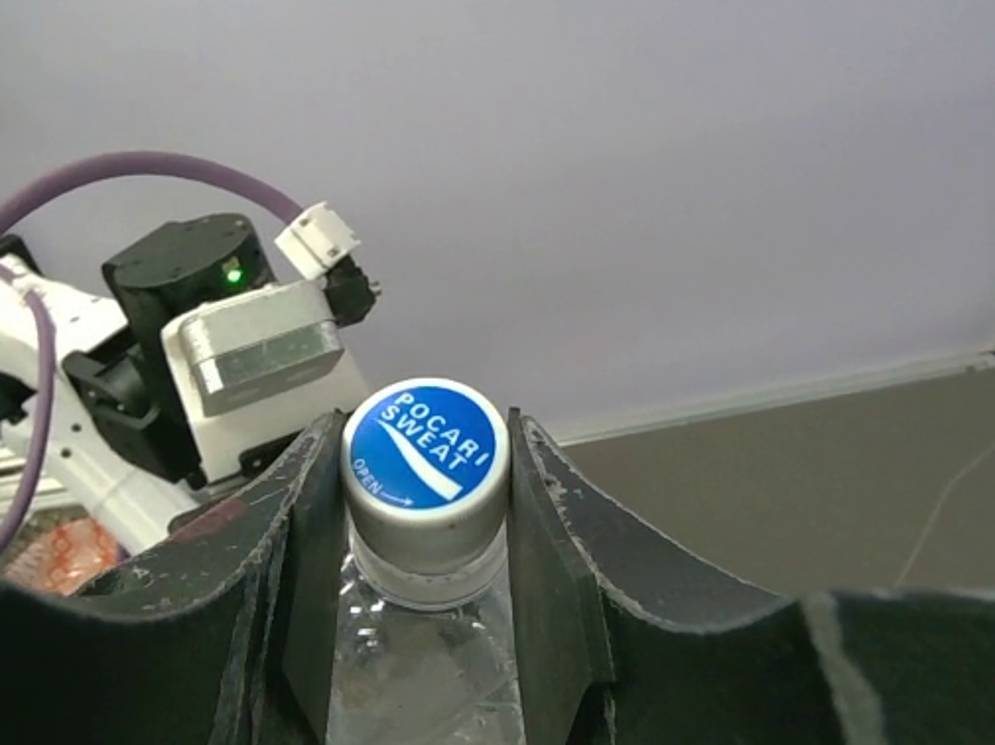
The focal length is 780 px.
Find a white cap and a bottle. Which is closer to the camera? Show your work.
White cap: pixel (424, 444), depth ≈ 12.8 cm
Bottle: pixel (424, 716), depth ≈ 16.0 cm
Compare the depths: 12.8 < 16.0
Closer: white cap
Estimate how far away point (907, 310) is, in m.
0.813
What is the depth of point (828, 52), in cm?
66.0
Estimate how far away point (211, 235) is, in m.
0.303
